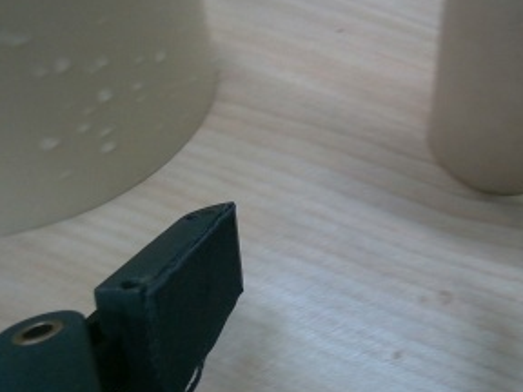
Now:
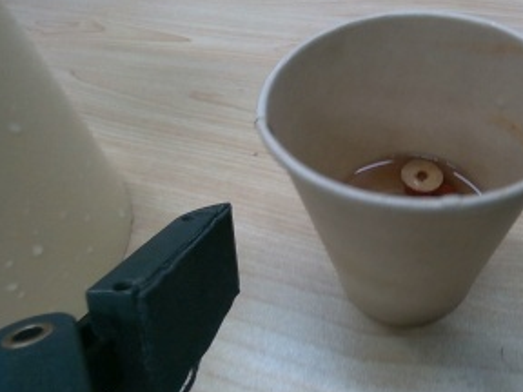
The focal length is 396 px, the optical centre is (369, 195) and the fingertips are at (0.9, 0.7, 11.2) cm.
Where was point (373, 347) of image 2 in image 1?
[462, 207]
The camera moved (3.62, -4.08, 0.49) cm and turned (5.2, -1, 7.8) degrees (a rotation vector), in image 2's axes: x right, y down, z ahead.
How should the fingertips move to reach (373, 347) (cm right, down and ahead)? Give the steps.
In image 1: (462, 207)
Lens distortion: small
Without the rotation = (462, 207) rotated by (-5.2, 1, -7.8) degrees = (473, 230)
Disparity in y = 230 - 347 = -117 px
Pixels from centre = 230 - 195 = 35 px
Depth = (focal length × move down - pixels from centre × move ahead) / disparity = (396 × (-4.08) - 35 × 0.49) / (-117) = (-1615.68 - 17.15) / (-117) = -1632.83 / (-117) = 14.0 cm
Right of the camera = (x - centre x) × depth / focal length = (373 - 369) × 14.0 / 396 = 0.1 cm
Down from the camera = (y - centre y) × depth / focal length = (347 - 195) × 14.0 / 396 = 5.4 cm
From the fingertips = (right, down, depth) - fingertips = (0.1, 5.4, 14.0) - (0.9, 0.7, 11.2) = (-0.8, 4.7, 2.8) cm
Would the fingertips close on that exact spot? no
